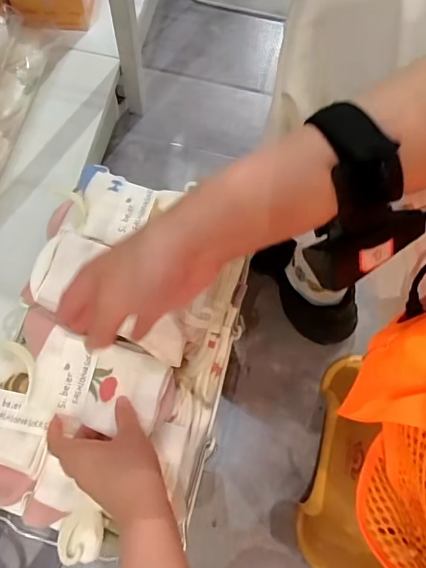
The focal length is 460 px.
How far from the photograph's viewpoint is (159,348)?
42.1 centimetres

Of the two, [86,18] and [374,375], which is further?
[86,18]

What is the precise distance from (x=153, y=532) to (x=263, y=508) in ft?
1.175

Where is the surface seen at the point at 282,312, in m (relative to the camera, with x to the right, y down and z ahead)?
(0.095, 0.037, 0.678)

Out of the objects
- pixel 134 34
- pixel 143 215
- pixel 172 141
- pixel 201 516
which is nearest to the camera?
pixel 143 215

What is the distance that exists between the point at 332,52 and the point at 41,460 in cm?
43.6

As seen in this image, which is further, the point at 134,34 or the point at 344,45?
the point at 134,34

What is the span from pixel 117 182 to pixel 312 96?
221 millimetres

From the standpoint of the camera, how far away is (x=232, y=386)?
66.6 cm

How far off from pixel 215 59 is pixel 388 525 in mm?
728

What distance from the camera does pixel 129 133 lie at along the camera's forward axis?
741 millimetres

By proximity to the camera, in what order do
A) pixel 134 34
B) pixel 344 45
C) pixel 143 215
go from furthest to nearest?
pixel 134 34, pixel 143 215, pixel 344 45

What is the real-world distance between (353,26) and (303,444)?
0.526 metres

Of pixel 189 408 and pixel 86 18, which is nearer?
pixel 189 408

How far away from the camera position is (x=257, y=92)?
0.778m

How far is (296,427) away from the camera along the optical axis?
0.663 metres

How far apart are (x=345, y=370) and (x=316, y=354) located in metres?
0.042

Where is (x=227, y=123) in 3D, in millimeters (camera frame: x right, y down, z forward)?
(23, -279, 765)

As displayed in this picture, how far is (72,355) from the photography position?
0.429 meters

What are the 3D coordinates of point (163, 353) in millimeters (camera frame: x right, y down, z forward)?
(-47, 61, 422)

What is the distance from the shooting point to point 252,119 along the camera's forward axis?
0.764 m

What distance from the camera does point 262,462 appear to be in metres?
0.650

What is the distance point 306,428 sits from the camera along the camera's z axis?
2.179 ft
